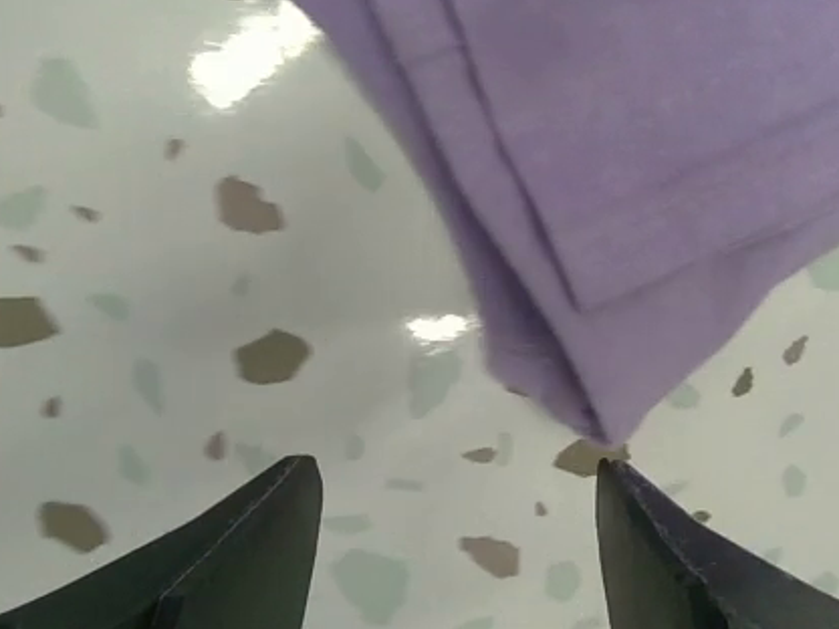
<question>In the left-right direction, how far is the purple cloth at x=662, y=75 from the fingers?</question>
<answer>Right by 4.7 cm</answer>
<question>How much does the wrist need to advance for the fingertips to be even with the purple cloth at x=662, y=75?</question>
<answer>~8.9 cm</answer>
